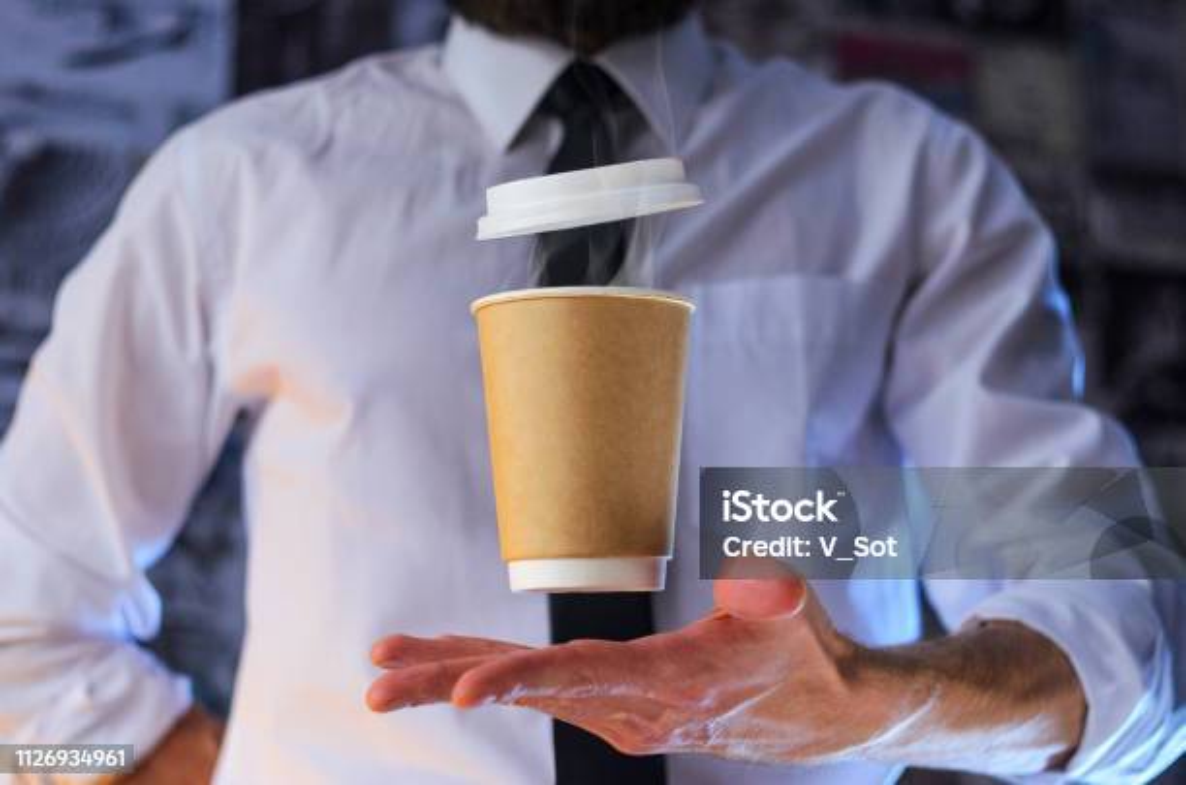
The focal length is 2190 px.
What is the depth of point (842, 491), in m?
0.923
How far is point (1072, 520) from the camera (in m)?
1.041
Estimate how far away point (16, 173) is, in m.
1.591
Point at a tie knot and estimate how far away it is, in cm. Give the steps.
Location: (584, 94)
Edges: (543, 99), (624, 94)
Span in pixels = √((624 − 543)² + (99 − 94)²) = 81 px
True span ≈ 4.3 cm
Depth = focal length × true span ÷ span in pixels = 2190 × 4.3 ÷ 81 = 116.3 cm
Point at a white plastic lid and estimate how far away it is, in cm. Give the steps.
Location: (586, 198)
Edges: (479, 219), (694, 185)
Span in pixels = √((694 − 479)² + (219 − 185)²) = 218 px
True span ≈ 8.5 cm
Depth = focal length × true span ÷ span in pixels = 2190 × 8.5 ÷ 218 = 85.4 cm
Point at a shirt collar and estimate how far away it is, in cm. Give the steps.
Location: (541, 61)
Edges: (446, 74), (710, 76)
Span in pixels = √((710 − 446)² + (76 − 74)²) = 264 px
True span ≈ 14.8 cm
Depth = focal length × true span ÷ span in pixels = 2190 × 14.8 ÷ 264 = 122.8 cm
